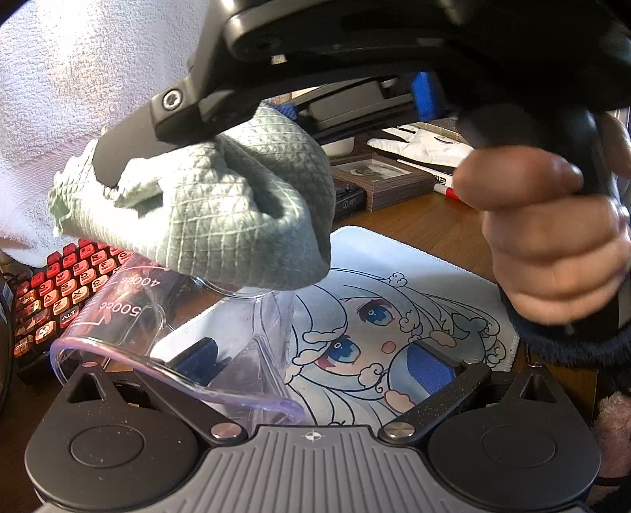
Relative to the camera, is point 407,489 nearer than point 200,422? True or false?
True
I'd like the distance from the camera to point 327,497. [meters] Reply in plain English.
The scene depth at point 327,497 is 0.038 meters.
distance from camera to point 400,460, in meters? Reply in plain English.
Measured from the camera, point 400,460 is 0.047 meters away.
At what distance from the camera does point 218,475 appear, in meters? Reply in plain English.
The camera is separated from point 218,475 by 0.041 meters.
